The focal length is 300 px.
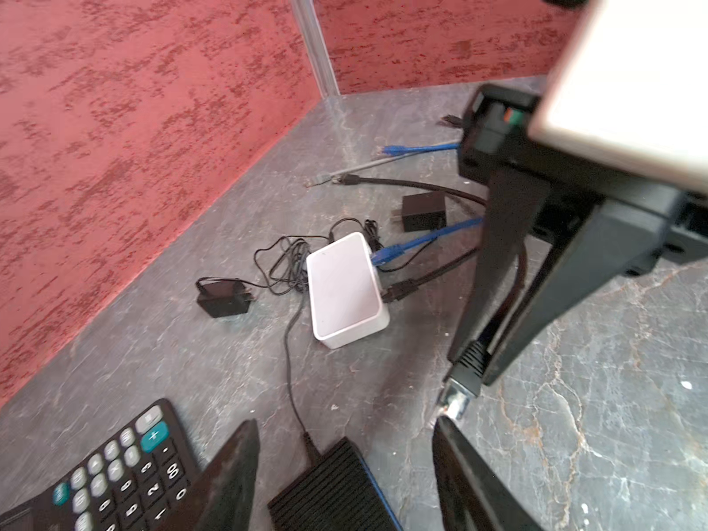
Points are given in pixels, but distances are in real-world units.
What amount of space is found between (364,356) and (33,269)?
0.475 metres

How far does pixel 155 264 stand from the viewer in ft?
1.601

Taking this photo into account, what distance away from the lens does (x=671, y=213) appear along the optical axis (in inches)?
3.98

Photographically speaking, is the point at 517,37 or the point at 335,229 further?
the point at 517,37

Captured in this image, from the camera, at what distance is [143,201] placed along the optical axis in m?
0.491

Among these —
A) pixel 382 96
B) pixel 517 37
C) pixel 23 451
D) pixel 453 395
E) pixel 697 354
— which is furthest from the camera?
pixel 382 96

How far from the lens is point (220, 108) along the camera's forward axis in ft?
1.855

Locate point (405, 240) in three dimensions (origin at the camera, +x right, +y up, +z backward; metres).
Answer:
(0.059, 0.028, -0.353)

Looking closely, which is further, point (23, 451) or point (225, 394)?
point (23, 451)

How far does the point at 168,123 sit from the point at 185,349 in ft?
1.216

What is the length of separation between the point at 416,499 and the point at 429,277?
0.175 metres

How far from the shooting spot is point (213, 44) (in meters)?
0.533

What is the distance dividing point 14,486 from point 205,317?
0.234 metres

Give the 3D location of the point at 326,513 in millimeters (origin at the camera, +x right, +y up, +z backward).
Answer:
(-18, -145, -187)

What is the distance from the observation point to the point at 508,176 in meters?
0.119

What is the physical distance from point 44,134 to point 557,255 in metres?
0.575

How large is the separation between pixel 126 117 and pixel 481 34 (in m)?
0.622

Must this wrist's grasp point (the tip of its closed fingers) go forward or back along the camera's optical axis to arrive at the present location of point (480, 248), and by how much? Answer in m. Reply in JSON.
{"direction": "forward", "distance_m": 0.030}

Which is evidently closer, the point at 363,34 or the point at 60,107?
the point at 60,107

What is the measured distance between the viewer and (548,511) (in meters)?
0.180

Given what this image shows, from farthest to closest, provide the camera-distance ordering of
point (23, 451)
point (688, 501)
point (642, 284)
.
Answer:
point (23, 451)
point (642, 284)
point (688, 501)

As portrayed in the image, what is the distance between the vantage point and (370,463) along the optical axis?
0.220m

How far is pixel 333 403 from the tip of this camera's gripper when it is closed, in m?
0.173

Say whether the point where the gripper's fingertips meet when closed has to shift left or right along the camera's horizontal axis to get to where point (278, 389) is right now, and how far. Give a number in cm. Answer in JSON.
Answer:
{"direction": "left", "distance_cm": 6.8}

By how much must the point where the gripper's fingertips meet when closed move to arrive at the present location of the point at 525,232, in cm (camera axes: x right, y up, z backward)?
(7.0, 6.2, -2.3)

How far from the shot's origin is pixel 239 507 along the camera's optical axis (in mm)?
79

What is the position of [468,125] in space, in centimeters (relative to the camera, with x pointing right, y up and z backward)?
(5.0, 5.8, -13.3)
